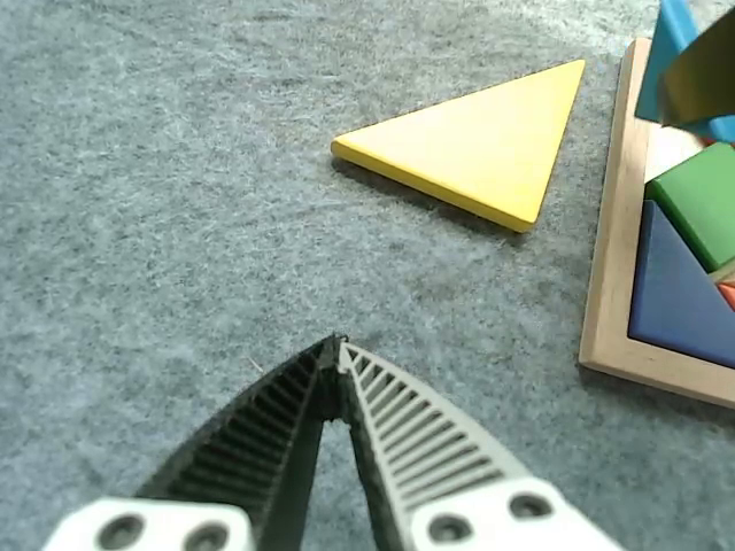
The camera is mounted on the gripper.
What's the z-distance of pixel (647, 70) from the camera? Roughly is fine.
153 mm
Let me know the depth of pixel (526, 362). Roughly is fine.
158 mm
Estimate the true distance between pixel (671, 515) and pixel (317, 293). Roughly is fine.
121 mm
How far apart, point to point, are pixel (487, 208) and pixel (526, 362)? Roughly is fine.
49 mm
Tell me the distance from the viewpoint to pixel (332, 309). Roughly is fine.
155 mm
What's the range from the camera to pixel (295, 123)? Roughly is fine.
171 mm
